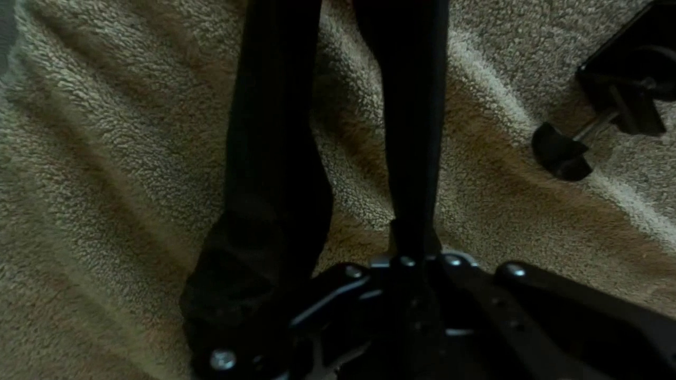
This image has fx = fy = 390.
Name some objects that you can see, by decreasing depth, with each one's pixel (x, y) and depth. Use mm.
1. black clamp: [622, 81], 235 mm
2. beige towel: [114, 113], 206 mm

